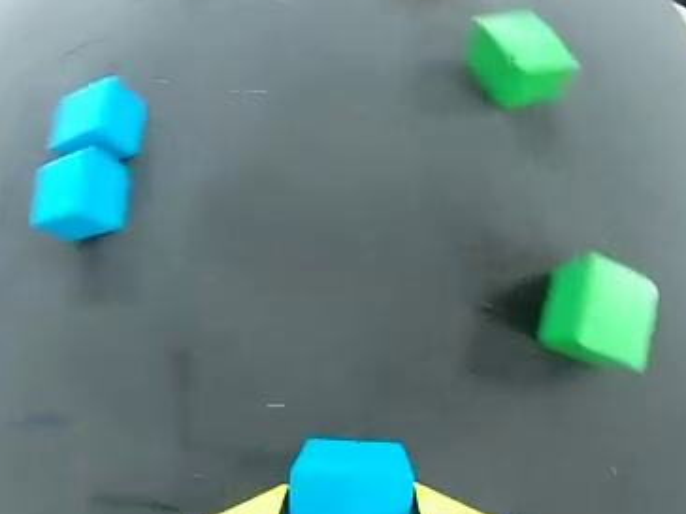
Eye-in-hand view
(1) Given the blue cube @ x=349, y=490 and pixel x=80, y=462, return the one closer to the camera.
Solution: The blue cube @ x=349, y=490.
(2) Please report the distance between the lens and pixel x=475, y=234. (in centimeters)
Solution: 14.4cm.
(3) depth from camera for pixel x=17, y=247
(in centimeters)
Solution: 16.5cm.
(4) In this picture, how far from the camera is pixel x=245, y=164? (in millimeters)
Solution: 159mm.
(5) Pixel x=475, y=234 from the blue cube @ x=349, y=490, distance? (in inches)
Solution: 4.0in.
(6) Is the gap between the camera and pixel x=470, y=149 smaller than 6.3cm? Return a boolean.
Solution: False
